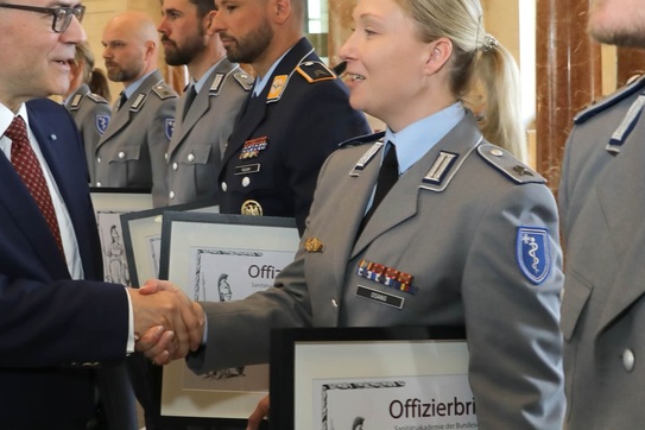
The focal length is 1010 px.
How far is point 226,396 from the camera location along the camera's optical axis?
2419mm

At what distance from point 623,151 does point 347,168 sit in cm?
92

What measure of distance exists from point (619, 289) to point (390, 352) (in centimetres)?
53

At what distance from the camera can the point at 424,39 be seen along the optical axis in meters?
2.00

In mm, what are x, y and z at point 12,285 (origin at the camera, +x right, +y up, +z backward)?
(-541, -124, -1786)

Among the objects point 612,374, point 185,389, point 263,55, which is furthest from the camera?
point 263,55

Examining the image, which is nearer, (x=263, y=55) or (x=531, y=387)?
(x=531, y=387)

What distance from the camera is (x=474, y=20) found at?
2.06 metres

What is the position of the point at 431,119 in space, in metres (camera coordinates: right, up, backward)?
(0.22, 0.19, -1.99)

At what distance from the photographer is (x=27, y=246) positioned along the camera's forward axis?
1888 millimetres

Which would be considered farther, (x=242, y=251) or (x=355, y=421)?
(x=242, y=251)

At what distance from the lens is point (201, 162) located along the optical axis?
3.82 m

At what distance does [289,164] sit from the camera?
3.01m

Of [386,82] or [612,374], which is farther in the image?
[386,82]

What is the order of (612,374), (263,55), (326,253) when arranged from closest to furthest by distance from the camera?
(612,374) < (326,253) < (263,55)

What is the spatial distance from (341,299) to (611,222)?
2.51 feet

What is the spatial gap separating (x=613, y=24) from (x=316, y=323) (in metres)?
1.02

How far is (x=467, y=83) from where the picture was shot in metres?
2.04

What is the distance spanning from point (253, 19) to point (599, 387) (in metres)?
2.25

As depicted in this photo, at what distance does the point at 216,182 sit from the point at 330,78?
72cm

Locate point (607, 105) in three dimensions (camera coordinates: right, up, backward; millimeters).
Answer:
(415, 160, -1456)

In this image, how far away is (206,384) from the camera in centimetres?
242

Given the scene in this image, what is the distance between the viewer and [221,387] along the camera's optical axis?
7.92 feet
